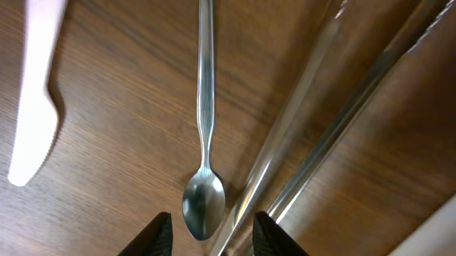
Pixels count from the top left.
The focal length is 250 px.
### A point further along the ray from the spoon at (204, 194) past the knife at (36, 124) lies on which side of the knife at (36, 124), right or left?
left

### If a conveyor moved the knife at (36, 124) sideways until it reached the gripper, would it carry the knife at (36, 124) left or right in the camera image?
right

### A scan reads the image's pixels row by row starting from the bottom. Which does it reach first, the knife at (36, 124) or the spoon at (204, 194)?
the spoon

